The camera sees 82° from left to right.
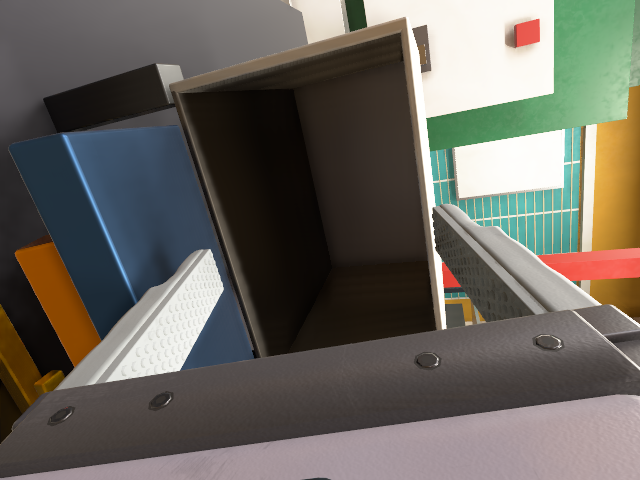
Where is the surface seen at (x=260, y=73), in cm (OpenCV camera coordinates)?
(-4.4, -12.4, 27.5)

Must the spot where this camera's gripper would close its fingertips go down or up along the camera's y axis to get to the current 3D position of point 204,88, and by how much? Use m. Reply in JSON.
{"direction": "up", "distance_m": 0.124}

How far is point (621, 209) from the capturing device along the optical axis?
4234 mm

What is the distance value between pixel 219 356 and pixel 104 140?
0.150 metres

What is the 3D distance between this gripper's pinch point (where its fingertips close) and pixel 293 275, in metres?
0.279

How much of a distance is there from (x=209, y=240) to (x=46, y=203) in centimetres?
16.3

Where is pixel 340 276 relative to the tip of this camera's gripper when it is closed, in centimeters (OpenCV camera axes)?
(3.1, 5.2, 39.4)

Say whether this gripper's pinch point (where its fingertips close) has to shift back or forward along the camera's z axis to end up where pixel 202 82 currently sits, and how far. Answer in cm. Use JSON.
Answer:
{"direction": "forward", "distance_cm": 8.7}

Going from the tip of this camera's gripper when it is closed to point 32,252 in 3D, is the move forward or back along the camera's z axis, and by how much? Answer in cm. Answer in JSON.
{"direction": "back", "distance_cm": 2.7}

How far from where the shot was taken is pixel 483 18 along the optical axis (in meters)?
1.823

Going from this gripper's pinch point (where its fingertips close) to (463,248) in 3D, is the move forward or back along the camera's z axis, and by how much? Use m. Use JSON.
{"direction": "back", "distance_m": 0.050}

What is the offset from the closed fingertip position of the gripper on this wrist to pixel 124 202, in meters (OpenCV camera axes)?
(-0.085, -0.021, -0.028)

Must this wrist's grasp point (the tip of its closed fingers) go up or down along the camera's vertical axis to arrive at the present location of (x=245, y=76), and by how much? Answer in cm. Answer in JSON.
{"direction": "up", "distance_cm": 12.6}

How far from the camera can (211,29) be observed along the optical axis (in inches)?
22.42

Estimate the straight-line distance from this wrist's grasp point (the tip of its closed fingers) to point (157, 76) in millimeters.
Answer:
198

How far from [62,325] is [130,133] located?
0.318 ft

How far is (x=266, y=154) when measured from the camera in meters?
0.420

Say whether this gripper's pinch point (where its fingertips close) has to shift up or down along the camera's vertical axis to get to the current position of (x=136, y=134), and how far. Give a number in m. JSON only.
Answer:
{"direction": "up", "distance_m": 0.060}

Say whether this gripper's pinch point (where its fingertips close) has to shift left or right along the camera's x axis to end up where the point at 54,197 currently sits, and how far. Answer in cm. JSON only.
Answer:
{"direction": "left", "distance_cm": 9.6}

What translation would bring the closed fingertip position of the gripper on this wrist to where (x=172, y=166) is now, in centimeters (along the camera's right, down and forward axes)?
(-9.8, -5.3, 5.6)
